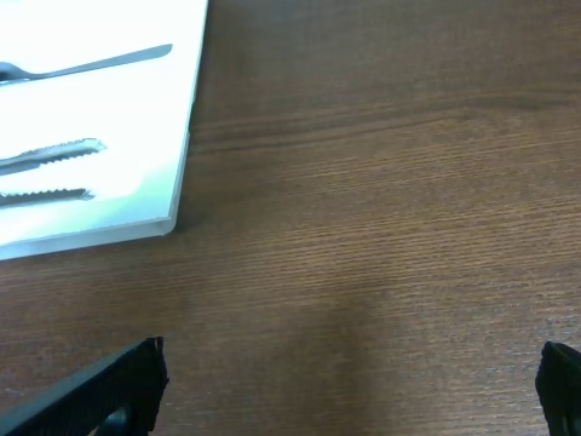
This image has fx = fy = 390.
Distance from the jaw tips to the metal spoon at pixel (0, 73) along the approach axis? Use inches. 12 inches
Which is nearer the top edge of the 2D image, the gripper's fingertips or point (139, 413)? the gripper's fingertips
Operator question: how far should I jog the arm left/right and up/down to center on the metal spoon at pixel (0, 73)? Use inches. left by 12 inches, up by 2 inches
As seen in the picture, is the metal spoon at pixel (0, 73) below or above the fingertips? above
